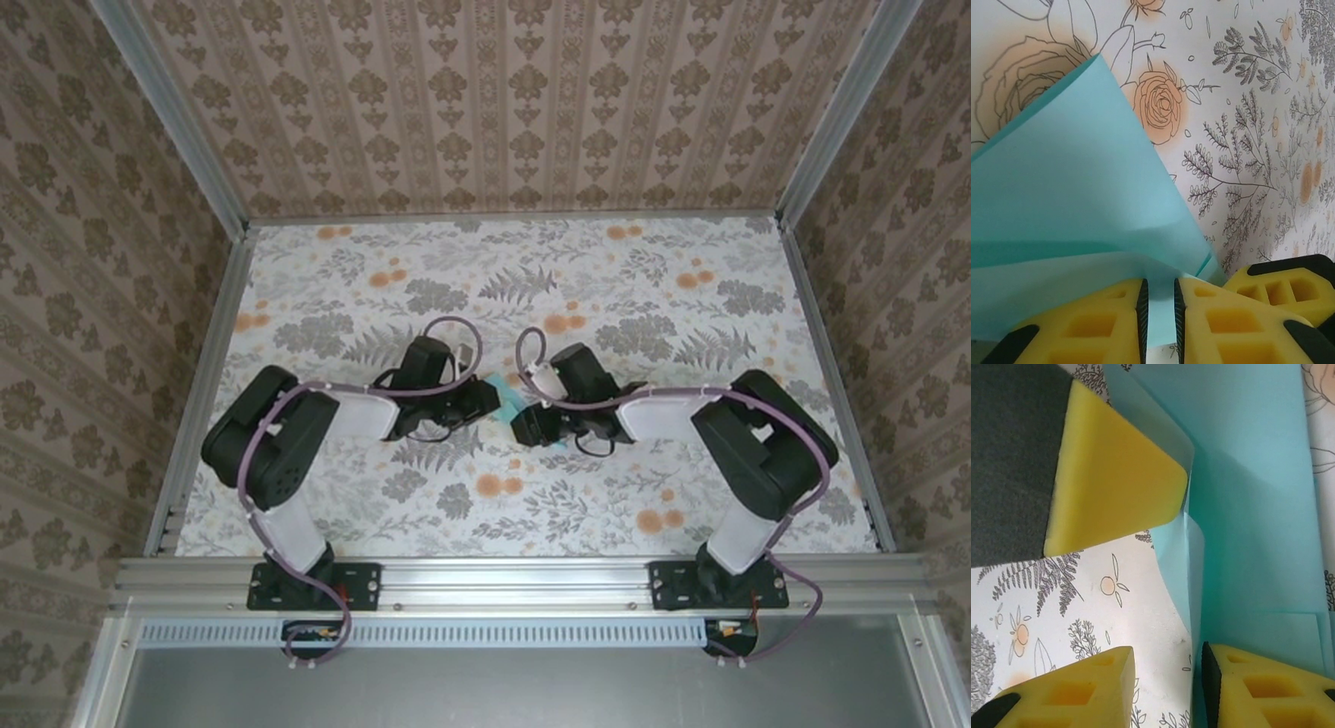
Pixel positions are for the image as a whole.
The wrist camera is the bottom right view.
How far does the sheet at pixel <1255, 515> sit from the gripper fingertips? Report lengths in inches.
2.1

